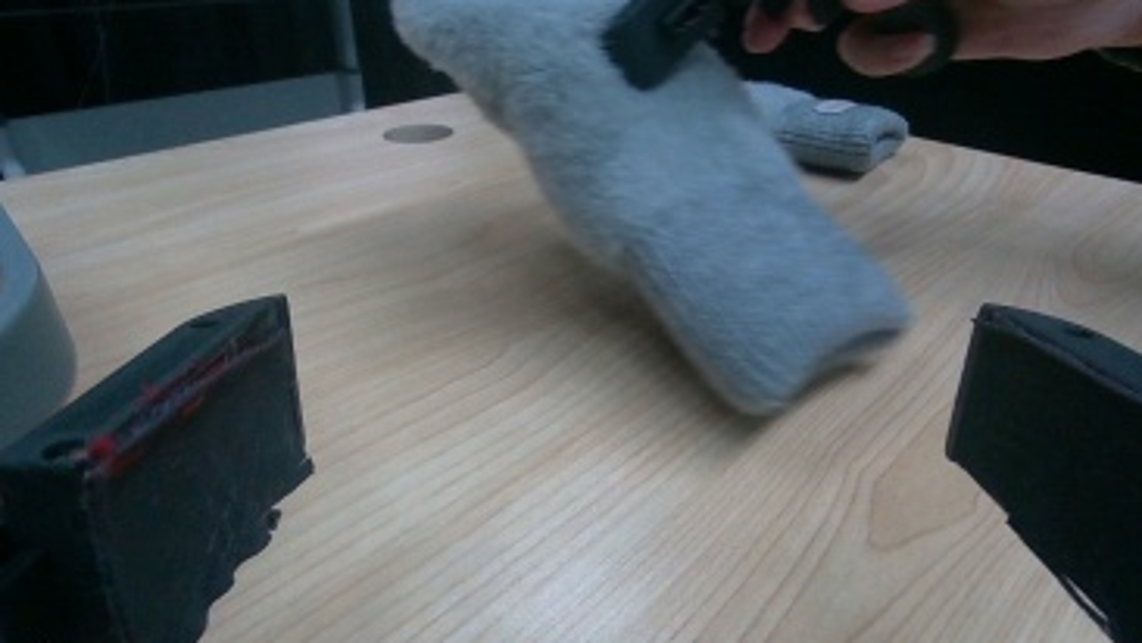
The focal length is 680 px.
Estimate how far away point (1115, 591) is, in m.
0.070
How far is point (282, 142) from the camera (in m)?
0.469
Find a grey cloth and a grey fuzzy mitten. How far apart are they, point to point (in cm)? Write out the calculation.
Grey cloth: pixel (840, 135), depth: about 39.0 cm
Grey fuzzy mitten: pixel (666, 170), depth: about 21.5 cm
Offset in the image plane: about 13.9 cm
Depth offset = 39.0 - 21.5 = 17.5 cm
Straight-line distance = sqrt(offset in the image plane^2 + depth offset^2) = sqrt(13.9^2 + 17.5^2) = 22.3 cm
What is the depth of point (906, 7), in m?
0.240
